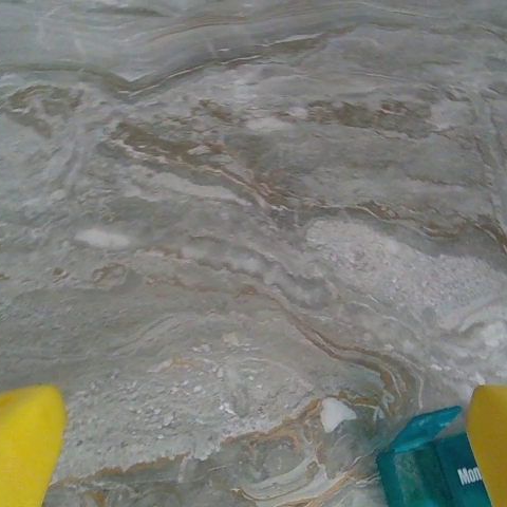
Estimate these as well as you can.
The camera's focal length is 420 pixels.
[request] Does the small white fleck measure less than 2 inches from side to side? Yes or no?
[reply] Yes.
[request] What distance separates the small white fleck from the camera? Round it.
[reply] Roughly 10 inches.
